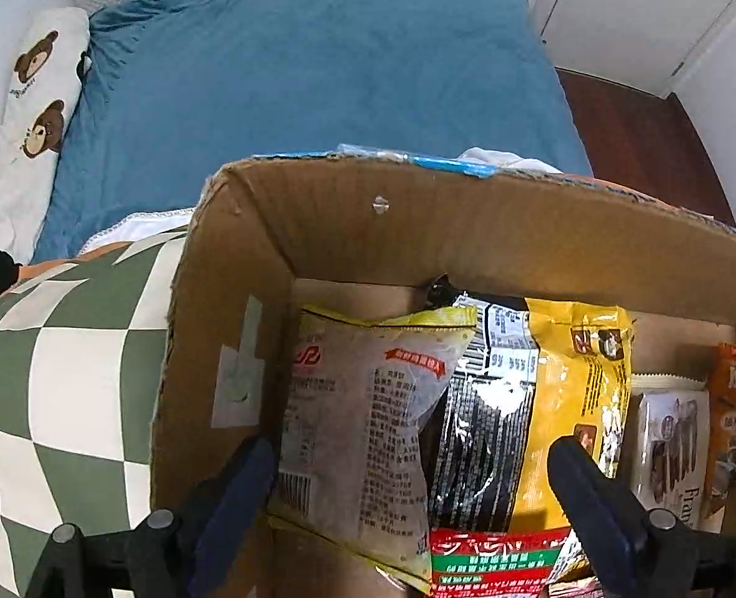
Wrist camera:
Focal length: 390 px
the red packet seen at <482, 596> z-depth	12.4 cm.
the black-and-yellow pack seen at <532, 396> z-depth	15.1 cm.
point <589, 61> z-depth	126.7 cm.
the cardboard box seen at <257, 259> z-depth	14.7 cm.
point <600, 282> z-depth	15.7 cm.
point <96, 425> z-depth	16.6 cm.
